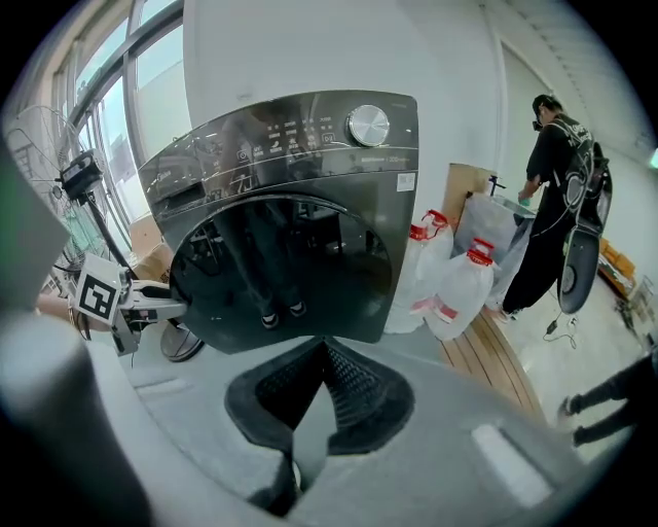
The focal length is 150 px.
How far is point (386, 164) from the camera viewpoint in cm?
22.9

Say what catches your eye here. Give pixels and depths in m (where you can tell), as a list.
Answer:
- control dial [369,127]: 0.181 m
- standing fan [62,166]

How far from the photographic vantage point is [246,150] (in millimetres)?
196

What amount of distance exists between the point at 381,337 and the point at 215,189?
2.650ft

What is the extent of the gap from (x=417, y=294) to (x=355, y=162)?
0.495 meters

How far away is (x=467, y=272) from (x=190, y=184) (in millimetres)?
906

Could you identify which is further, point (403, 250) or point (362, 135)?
point (403, 250)

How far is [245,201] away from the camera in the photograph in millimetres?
243

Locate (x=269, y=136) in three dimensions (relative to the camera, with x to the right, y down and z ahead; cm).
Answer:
(-8.4, -18.6, 18.8)

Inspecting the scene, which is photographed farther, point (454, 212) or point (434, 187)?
point (454, 212)

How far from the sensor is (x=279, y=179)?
22.8 cm

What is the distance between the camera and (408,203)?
0.276m

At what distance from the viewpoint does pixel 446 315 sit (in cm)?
60.9

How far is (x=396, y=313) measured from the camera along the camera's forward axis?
59.3 centimetres

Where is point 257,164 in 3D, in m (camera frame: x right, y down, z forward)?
(-0.108, -0.152, 0.210)

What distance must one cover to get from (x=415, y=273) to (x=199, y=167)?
604 mm

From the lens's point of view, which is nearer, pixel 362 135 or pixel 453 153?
pixel 362 135

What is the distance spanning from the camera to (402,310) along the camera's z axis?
1.882 ft
